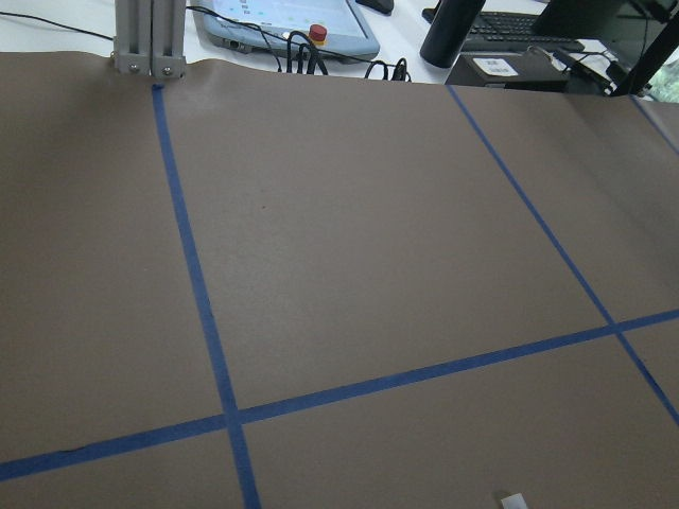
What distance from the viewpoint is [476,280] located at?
1.588 feet

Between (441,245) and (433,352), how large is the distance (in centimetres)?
12.6

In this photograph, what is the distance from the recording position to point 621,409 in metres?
0.442

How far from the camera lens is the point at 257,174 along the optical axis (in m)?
0.478

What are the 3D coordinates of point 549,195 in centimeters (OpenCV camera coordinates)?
(26.0, -7.6, 61.1)

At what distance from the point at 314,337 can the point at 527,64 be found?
2.550 feet

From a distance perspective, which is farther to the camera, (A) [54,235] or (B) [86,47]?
(B) [86,47]

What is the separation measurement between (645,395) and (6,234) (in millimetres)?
562

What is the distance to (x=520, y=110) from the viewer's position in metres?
0.720

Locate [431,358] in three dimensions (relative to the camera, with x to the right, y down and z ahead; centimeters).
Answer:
(7.7, 8.6, 41.2)

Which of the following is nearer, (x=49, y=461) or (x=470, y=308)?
(x=49, y=461)

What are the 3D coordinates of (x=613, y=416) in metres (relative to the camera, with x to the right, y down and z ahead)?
(0.243, 0.142, 0.435)

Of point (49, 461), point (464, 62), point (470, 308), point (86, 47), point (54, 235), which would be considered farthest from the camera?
point (464, 62)

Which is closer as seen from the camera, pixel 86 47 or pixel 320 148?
pixel 320 148

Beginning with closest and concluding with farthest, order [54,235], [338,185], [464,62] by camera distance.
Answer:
[54,235] < [338,185] < [464,62]

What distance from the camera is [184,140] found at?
0.475m

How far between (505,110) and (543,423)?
46.3 centimetres

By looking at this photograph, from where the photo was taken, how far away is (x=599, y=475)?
0.394 meters

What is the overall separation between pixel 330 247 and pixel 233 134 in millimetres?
161

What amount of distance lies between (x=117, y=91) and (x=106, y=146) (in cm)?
8.0

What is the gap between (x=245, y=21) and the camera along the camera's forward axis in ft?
2.581

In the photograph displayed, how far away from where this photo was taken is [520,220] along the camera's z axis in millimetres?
564

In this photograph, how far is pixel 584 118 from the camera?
76.9 centimetres
